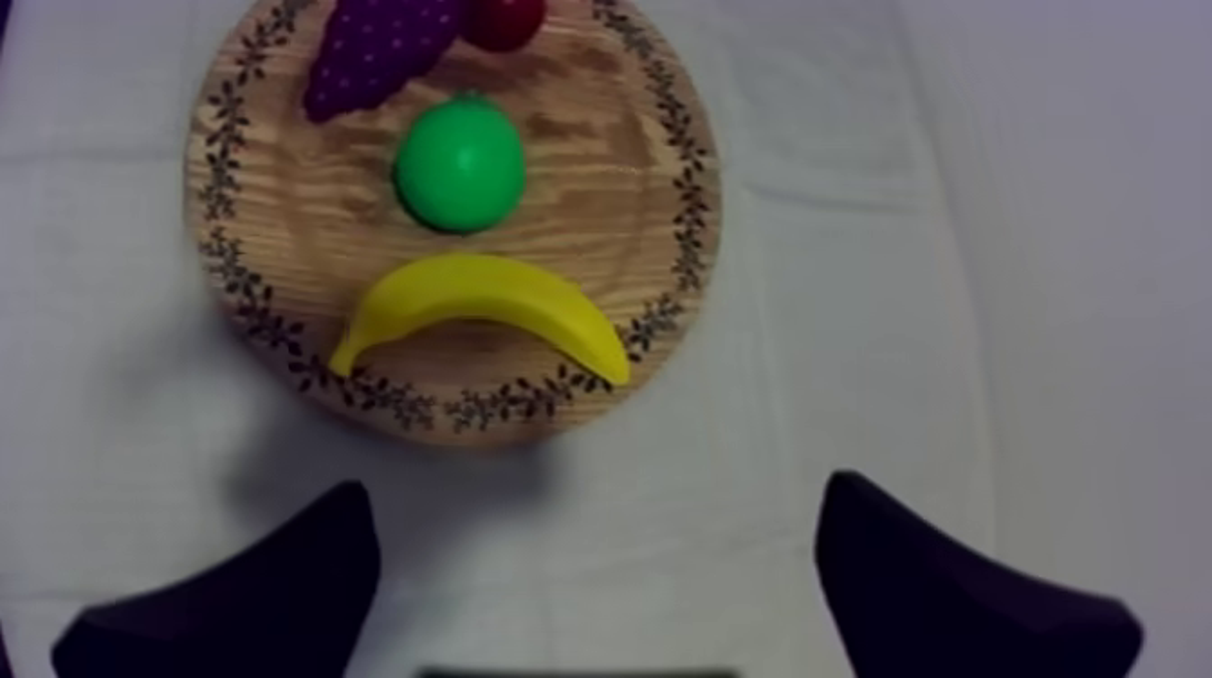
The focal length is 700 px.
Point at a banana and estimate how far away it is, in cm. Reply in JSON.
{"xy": [451, 285], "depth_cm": 32.1}
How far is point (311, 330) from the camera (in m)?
0.31
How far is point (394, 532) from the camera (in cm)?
32.5
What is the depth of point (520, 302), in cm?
33.2
